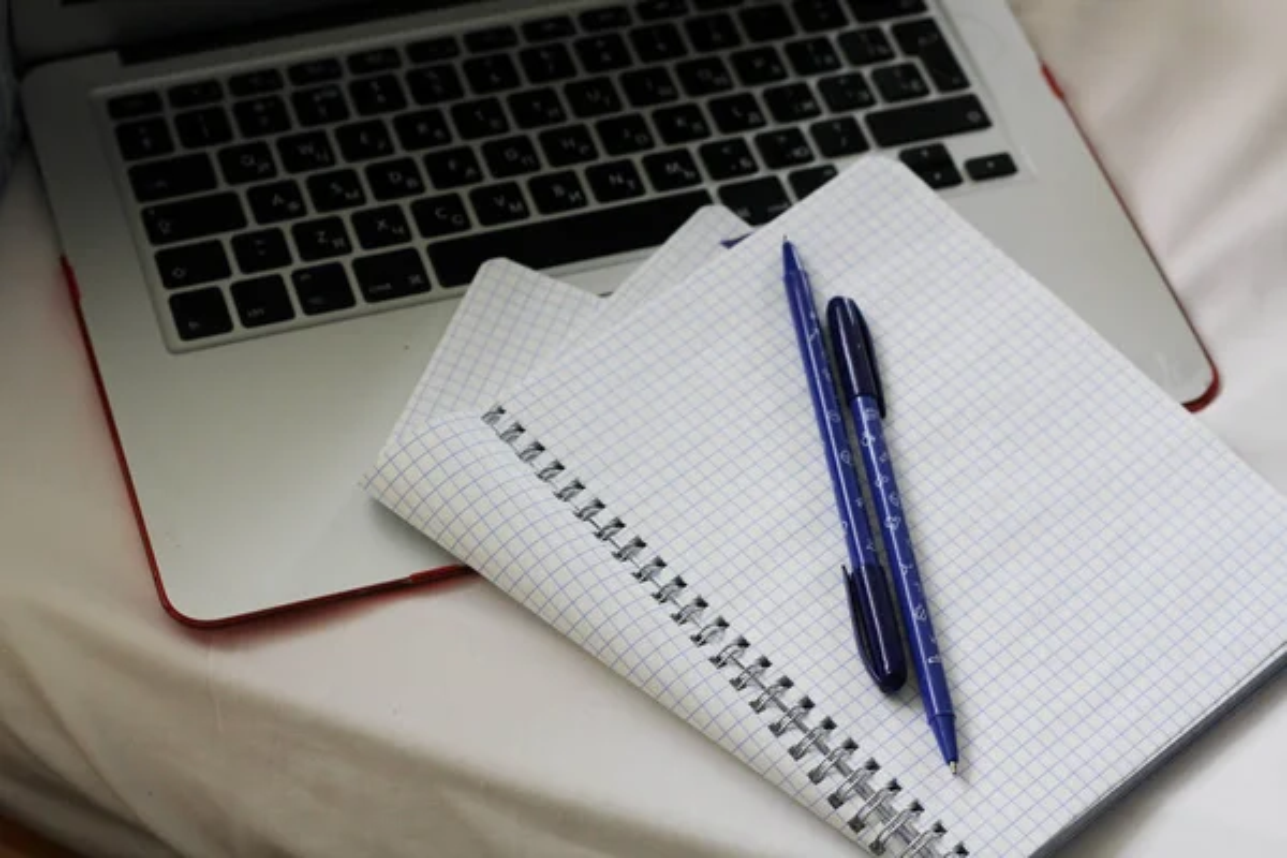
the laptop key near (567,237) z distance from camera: 0.857 meters.
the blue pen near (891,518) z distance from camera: 0.789 meters.
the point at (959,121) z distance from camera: 0.896 meters.
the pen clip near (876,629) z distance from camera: 0.769 meters.
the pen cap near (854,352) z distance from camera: 0.820 meters.
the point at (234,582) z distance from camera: 0.784 meters.
